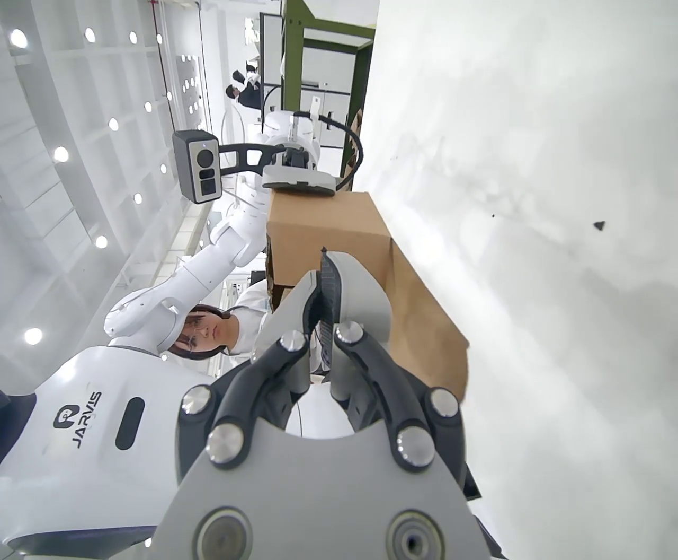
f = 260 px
(1) How much distance separates the camera from pixel (145,516)? No need to be exact.
Solution: 293 mm
(2) does pixel (492,198) sit further than 500 mm away from the lens
Solution: No
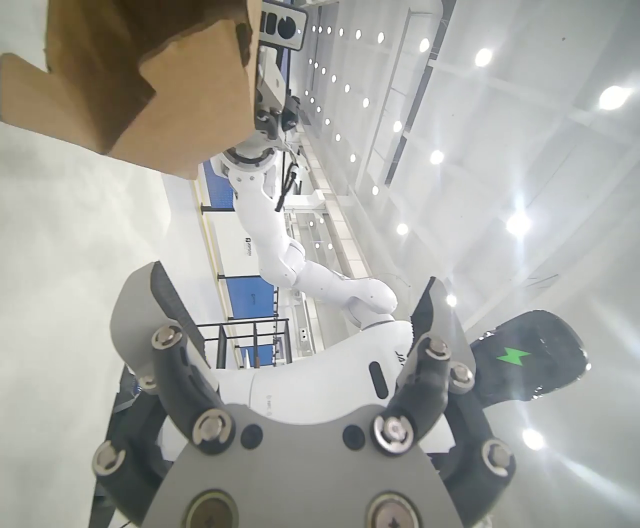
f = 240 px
(3) How much distance separates the camera from pixel (374,143)? No need to be exact.
Solution: 6007 mm
(4) does pixel (507,224) sit further than 1900 mm away from the lens
Solution: Yes
